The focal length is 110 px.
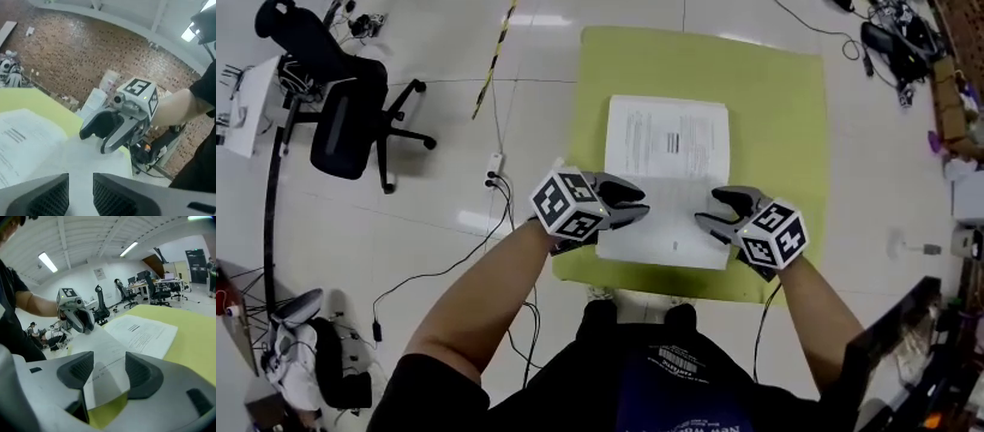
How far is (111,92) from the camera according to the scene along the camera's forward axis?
8.476 feet

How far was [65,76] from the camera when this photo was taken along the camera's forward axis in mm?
2711

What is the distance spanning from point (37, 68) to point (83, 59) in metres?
1.475

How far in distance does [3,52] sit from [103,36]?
3835 millimetres

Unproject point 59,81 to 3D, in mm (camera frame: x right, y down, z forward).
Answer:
(-1277, -754, 2742)

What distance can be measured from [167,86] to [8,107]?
2.762m

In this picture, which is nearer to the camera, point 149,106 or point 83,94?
point 149,106

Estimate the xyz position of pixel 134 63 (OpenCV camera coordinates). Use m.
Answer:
(0.624, -0.994, 2.478)

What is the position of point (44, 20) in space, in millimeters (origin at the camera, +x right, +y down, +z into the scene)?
(-1793, -2843, 2640)

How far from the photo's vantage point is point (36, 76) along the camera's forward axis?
2808mm

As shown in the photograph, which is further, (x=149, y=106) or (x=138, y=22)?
(x=138, y=22)

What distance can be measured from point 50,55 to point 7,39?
96.93 inches

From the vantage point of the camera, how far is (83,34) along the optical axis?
2.560 m

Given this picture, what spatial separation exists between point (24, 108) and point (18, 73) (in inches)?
85.77

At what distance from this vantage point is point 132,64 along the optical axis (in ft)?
8.150

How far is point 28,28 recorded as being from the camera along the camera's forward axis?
270.3 centimetres

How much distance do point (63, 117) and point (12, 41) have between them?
4.685 m

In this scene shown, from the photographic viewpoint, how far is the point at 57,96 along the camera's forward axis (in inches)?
88.18

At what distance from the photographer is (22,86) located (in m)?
1.968

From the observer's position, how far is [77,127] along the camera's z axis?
430mm
